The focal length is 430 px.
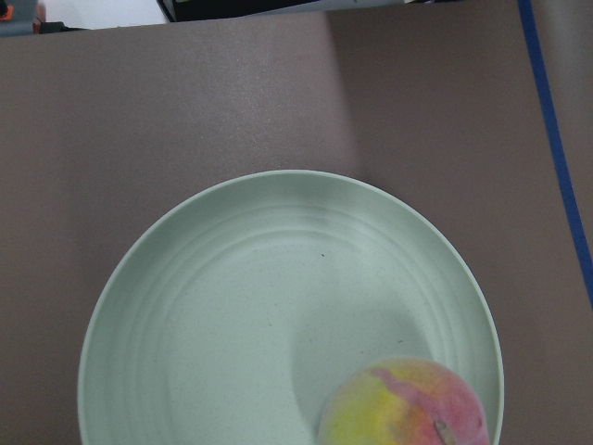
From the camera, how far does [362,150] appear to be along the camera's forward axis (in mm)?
289

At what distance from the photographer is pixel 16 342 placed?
24.2 centimetres

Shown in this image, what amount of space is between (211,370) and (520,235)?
8.68 inches

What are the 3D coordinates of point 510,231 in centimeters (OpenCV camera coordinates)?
(14.6, 0.7, 29.2)

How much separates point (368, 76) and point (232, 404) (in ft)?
0.757

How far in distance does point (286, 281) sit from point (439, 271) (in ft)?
0.303

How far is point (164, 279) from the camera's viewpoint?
24.3 cm

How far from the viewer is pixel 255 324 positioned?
0.253 meters

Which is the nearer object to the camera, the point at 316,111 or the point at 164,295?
the point at 164,295

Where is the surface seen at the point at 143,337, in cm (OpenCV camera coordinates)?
(-8.5, 6.5, 23.7)

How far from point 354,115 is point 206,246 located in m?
0.134

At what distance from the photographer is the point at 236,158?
10.92 inches

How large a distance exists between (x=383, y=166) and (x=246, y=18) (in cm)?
14.1

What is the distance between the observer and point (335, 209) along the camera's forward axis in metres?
0.264

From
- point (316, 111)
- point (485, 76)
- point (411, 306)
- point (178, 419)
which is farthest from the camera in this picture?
point (485, 76)

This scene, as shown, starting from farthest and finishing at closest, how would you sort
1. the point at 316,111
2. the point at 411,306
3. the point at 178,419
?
the point at 316,111 → the point at 411,306 → the point at 178,419

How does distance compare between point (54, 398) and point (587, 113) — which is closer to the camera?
point (54, 398)

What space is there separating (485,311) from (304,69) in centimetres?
19.4

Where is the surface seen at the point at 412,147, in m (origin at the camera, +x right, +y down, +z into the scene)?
(0.080, -0.050, 0.294)

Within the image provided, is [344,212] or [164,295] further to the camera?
[344,212]

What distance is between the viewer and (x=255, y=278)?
0.846 ft

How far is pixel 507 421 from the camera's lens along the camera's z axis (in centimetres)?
26.8

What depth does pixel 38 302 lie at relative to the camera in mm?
248
